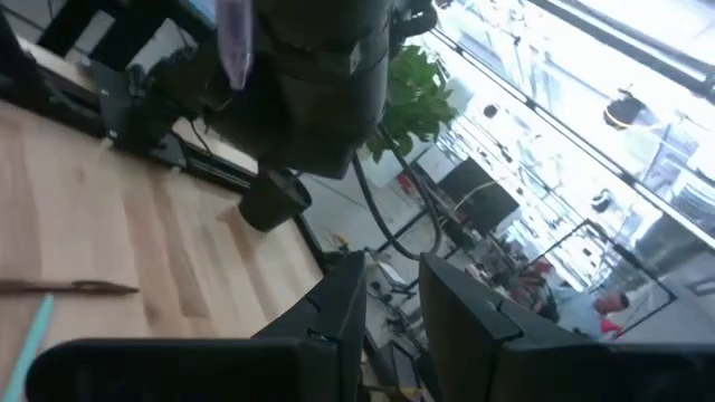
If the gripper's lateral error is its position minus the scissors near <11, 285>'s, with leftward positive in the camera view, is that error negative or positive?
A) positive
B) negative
B
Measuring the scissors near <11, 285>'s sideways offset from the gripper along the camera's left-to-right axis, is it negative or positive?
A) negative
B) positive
A
